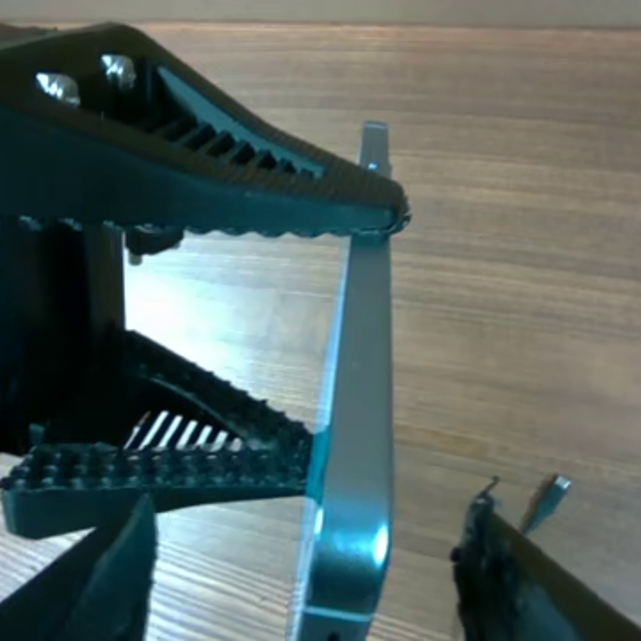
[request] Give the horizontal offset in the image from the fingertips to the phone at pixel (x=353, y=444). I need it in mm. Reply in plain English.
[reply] 6 mm to the right, roughly.
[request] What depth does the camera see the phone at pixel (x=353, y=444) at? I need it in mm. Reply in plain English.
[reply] Approximately 70 mm.
